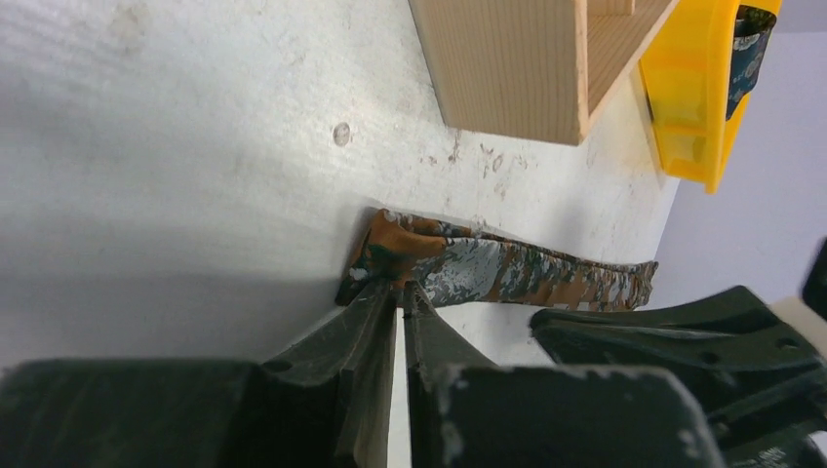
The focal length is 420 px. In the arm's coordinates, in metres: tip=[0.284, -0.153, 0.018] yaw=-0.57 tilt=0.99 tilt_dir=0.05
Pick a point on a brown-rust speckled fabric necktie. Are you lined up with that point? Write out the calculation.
Brown-rust speckled fabric necktie: at (469, 265)
Where the gripper would land if it went straight down: (373, 277)
Error right in the image ≈ 0.044 m
Error up in the image ≈ -0.006 m (measured parallel to the ground, though from here the point appears above the landing spot)
Image right, in the arm's axes = (cos(yaw), sin(yaw)) = (cos(-0.57), sin(-0.57)) = (0.842, -0.540)
Image up, in the arm's axes = (-sin(yaw), cos(yaw)) = (0.540, 0.842)
Move = error right × image right + error up × image up = 0.044 × (0.842, -0.540) + (-0.006) × (0.540, 0.842) = (0.034, -0.029) m
New position = tip + move = (0.284, -0.153) + (0.034, -0.029) = (0.318, -0.182) m
Distance to move = √(0.034² + (-0.029)²) = 0.045 m
Lined up (within 0.02 m)? 0.045 ≥ 0.02, so no
